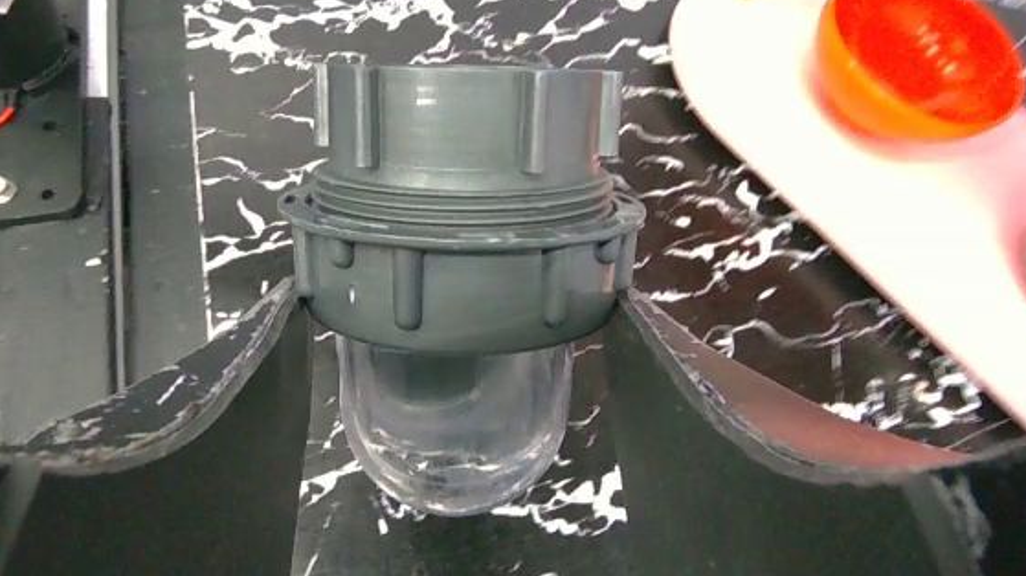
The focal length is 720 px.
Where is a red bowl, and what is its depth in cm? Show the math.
Location: (909, 48)
Endpoints: (815, 54), (1019, 54)
Span in pixels = 1019 - 815 = 204 px
Actual span: about 11.3 cm
Distance from the camera = focal length * actual span / span in pixels = 720 * 11.3 / 204 = 39.9 cm
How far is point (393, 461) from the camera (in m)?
0.132
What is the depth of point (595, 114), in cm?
12.1
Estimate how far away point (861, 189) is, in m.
0.401
